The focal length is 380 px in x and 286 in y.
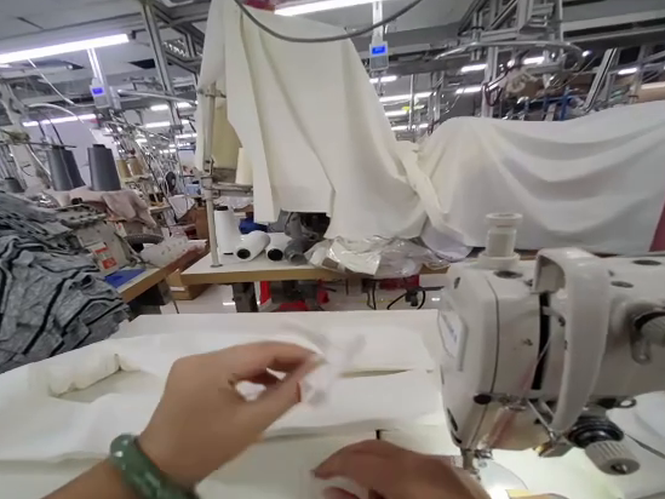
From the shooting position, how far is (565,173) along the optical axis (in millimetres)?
802

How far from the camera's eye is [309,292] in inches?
40.63

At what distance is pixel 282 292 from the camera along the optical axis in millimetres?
1146

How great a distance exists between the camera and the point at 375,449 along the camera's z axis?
23.5 centimetres

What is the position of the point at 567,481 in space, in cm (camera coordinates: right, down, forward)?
(16.7, 22.0, 26.2)

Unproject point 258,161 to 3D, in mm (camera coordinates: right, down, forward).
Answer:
(-157, -240, 809)

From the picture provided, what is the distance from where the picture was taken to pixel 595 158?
0.789 meters

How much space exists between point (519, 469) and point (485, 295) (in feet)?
0.746

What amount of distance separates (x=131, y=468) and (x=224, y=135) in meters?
0.880

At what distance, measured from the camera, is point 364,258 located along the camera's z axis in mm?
825

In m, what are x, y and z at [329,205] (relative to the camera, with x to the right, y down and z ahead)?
(-0.012, -0.129, 0.870)

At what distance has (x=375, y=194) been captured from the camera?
89.5 centimetres

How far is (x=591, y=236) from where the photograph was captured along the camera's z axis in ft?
2.715

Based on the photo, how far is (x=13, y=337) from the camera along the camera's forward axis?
1.503 ft

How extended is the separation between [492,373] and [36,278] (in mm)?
581
